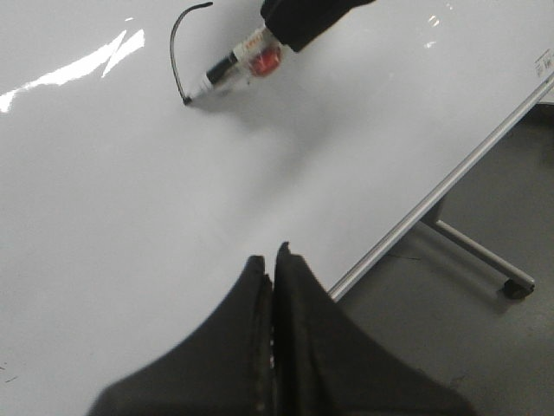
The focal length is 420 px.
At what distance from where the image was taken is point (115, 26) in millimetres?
318

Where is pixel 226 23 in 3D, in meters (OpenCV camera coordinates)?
(-0.044, -0.140, 0.361)

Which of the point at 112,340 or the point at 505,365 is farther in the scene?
the point at 505,365

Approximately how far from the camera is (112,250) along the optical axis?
0.332m

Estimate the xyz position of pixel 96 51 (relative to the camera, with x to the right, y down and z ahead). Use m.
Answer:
(-0.132, -0.100, 0.312)

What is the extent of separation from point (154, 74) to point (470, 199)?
1356 millimetres

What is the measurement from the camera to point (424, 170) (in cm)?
50.5

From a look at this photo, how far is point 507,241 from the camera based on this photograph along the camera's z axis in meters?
1.347

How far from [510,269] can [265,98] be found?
110.4 centimetres

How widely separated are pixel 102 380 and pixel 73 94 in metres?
0.222

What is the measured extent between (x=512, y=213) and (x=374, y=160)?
3.834 feet

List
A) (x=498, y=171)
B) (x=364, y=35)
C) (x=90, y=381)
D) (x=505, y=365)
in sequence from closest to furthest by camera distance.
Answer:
(x=90, y=381), (x=364, y=35), (x=505, y=365), (x=498, y=171)

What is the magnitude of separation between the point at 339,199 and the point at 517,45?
34.0 cm

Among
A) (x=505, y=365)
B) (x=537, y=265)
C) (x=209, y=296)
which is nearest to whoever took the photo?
(x=209, y=296)

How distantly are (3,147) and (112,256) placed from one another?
0.108 metres

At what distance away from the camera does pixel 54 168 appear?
306 mm

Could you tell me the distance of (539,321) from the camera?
3.866 ft

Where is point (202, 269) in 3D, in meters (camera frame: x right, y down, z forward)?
(-0.066, 0.071, 0.373)

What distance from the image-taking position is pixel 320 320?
84 mm

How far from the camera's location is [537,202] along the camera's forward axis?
1436 millimetres

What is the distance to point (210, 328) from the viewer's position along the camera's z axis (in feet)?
0.268

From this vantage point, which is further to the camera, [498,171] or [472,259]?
[498,171]

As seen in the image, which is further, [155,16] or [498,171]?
[498,171]
